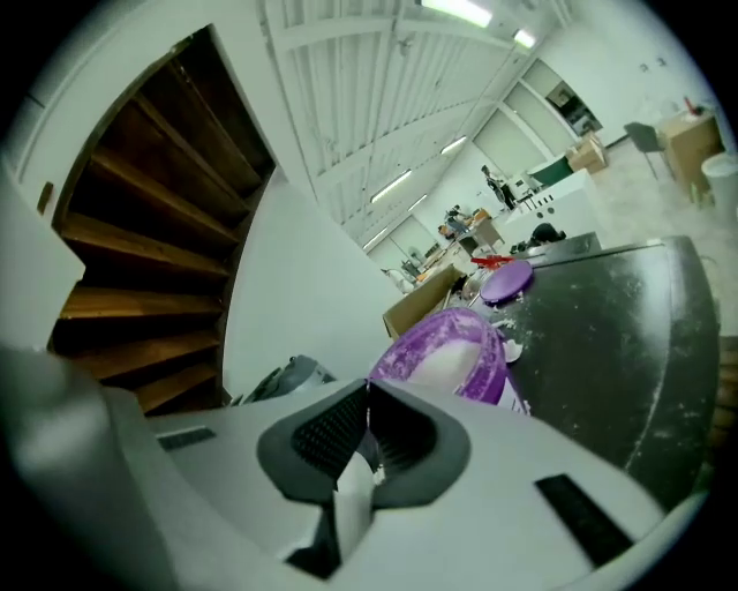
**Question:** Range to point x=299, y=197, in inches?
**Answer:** 54.6 inches

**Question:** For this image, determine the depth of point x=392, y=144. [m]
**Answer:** 2.362 meters

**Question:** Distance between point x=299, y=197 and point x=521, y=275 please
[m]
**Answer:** 1.648 meters

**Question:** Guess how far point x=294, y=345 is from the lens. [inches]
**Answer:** 50.4 inches

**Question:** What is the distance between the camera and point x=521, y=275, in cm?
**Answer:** 35.6 centimeters

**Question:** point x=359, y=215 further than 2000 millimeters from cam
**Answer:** Yes

